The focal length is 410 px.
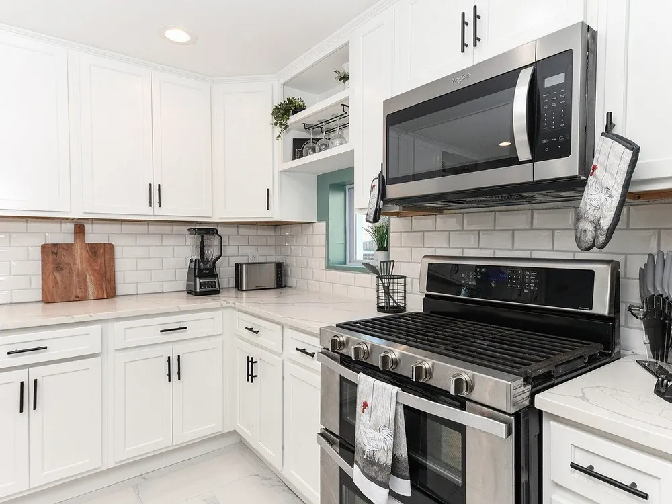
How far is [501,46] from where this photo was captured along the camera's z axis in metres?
1.36

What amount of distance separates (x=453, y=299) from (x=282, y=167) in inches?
60.3

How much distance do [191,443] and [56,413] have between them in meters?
0.77

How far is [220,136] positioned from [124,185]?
0.70 meters

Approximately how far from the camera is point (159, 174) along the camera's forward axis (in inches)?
103

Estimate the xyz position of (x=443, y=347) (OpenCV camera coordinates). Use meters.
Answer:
(0.33, 0.29, 1.23)

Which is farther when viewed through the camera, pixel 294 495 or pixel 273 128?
pixel 273 128

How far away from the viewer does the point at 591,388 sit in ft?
3.35

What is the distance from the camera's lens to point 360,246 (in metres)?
2.76

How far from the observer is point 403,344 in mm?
1279

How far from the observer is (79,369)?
2.04 m

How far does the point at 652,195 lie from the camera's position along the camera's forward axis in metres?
1.19

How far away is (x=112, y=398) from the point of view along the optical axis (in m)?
2.15

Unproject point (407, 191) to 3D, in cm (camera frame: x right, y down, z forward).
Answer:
(28, -24, 160)

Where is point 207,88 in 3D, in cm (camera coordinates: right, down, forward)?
(-87, -111, 278)

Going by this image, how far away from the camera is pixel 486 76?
4.35 ft

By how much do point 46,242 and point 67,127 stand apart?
28.3 inches

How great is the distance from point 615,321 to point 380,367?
763 millimetres

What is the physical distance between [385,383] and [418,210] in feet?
2.81

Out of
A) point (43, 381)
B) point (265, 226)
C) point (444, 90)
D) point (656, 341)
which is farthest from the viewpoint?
point (265, 226)

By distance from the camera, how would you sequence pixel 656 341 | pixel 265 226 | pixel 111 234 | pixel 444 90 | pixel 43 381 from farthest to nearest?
pixel 265 226 > pixel 111 234 > pixel 43 381 > pixel 444 90 > pixel 656 341

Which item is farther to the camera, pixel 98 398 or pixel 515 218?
pixel 98 398

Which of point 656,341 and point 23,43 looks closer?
point 656,341
